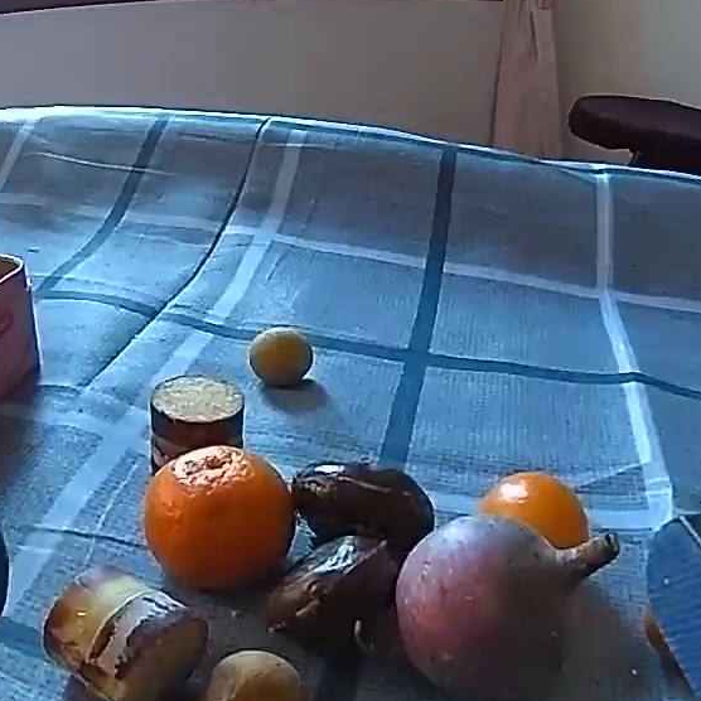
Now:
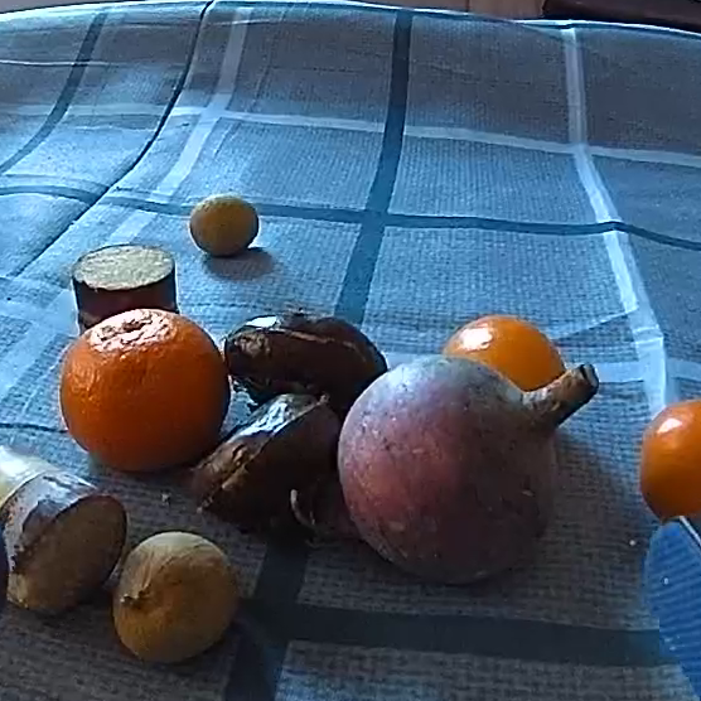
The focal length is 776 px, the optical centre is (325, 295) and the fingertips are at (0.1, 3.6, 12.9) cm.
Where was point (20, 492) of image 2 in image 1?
[124, 610]
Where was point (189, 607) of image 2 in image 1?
out of view
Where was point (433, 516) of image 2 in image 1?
[475, 650]
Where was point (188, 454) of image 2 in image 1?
[257, 578]
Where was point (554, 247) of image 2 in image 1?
[578, 395]
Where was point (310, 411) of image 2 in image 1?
[374, 554]
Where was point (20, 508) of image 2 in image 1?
[124, 625]
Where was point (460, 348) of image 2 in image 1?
[500, 502]
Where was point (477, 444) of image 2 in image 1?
[516, 594]
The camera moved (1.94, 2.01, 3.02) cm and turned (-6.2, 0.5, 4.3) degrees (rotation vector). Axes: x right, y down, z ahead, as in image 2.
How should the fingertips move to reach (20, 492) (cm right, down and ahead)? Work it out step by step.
Match in image 1: (124, 610)
Lens distortion: noticeable, but triangulation still works here
Corrected for the turn = (124, 610) rotated by (6.2, -0.5, -4.3) degrees = (145, 530)
Shift in x = 145 - 20 = 125 px
Pixels from centre = 145 - 325 = -180 px
Depth = (focal length × move right - pixels from centre × move ahead) / shift = (776 × 1.94 - (-180) × 3.02) / 125 = (1505.44 - (-543.6)) / 125 = 2049.04 / 125 = 16.4 cm
Right of the camera ≈ -7.0 cm
Down from the camera ≈ 4.5 cm
Offset = (right, down, depth) - fingertips = (-7.0, 4.5, 16.4) - (0.1, 3.6, 12.9) = (-7.1, 0.9, 3.5) cm
Between the fingers? no
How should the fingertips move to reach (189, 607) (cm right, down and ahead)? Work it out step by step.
Match in image 1: out of view, so can't triangulate
Depth by eye ≈ 14.7 cm
Right of the camera ≈ -2.8 cm
Down from the camera ≈ 6.4 cm
Offset = (right, down, depth) - fingertips = (-2.8, 6.4, 14.7) - (0.1, 3.6, 12.9) = (-2.9, 2.8, 1.8) cm
Between the fingers? no
